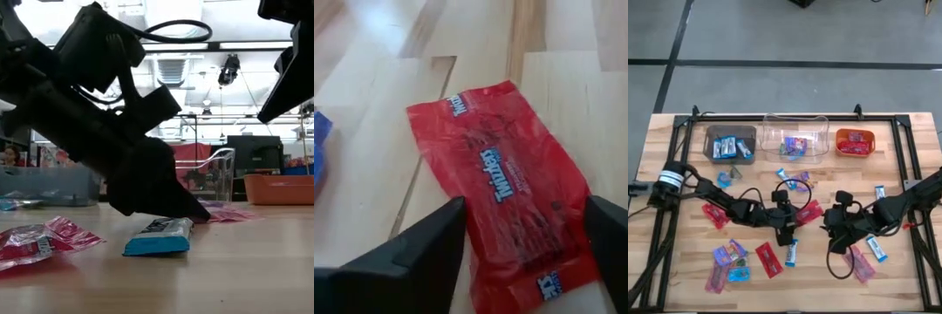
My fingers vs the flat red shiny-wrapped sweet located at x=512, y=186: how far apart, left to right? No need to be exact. Left by 6 millimetres
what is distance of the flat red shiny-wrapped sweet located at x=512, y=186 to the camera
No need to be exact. About 100 millimetres
